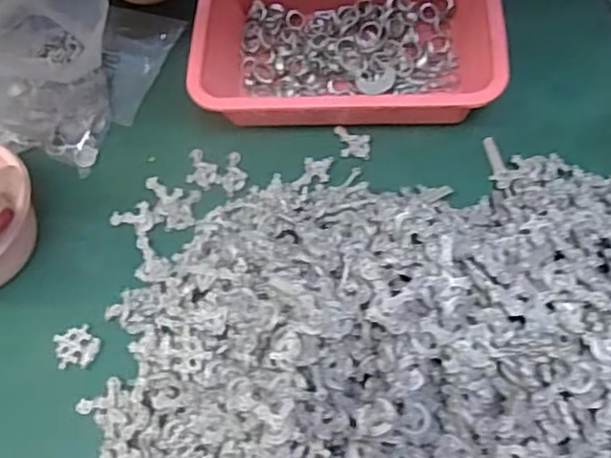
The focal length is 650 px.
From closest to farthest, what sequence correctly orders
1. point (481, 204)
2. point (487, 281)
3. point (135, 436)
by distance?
point (487, 281), point (135, 436), point (481, 204)

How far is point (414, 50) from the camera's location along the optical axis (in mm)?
702

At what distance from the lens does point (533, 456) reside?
16.45 inches

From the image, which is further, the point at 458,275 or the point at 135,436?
the point at 135,436

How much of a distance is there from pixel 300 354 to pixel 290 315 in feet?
0.12

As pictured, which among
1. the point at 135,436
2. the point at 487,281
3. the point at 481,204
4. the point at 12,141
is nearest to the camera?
the point at 487,281

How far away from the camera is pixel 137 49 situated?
755 millimetres

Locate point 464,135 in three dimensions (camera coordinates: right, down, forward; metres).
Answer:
(0.162, -0.096, 0.660)

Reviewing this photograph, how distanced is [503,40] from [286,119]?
0.749 ft

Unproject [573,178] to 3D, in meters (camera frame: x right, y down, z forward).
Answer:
(0.256, -0.049, 0.622)

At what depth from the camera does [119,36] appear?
767 mm

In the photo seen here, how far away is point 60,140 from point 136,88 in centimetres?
10.3

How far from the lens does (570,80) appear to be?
663 mm

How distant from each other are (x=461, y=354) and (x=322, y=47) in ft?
1.37

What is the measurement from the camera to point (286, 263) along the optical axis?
553 mm

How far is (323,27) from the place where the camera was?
72.8 cm

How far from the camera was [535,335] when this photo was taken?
0.41m

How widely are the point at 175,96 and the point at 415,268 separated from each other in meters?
0.38

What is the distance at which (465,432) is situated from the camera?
43.6cm

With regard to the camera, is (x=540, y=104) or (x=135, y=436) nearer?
(x=135, y=436)

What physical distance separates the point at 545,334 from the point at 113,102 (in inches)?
20.50

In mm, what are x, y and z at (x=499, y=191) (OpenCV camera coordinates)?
(186, -37, 623)

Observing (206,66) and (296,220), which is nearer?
(296,220)
